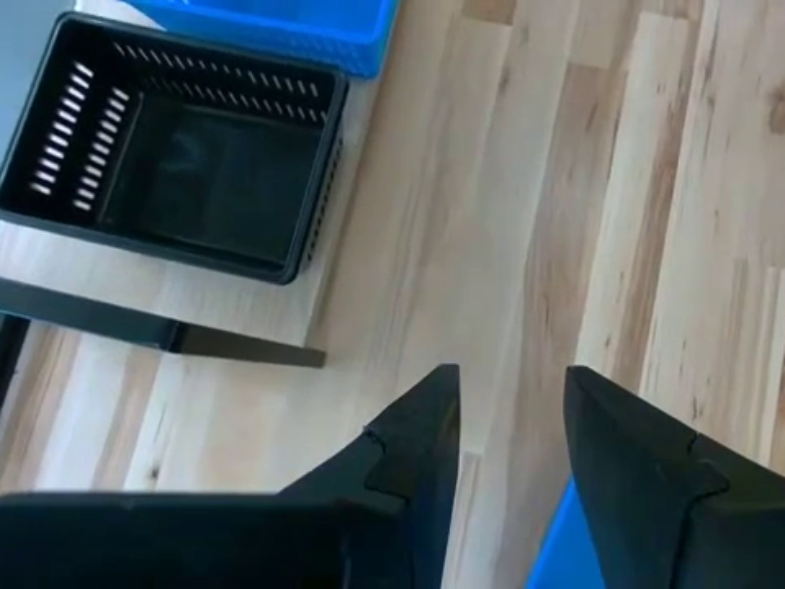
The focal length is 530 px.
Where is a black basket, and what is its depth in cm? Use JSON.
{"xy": [172, 154], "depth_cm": 34.1}
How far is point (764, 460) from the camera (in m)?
0.335
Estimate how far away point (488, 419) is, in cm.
34.3
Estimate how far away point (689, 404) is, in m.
0.341
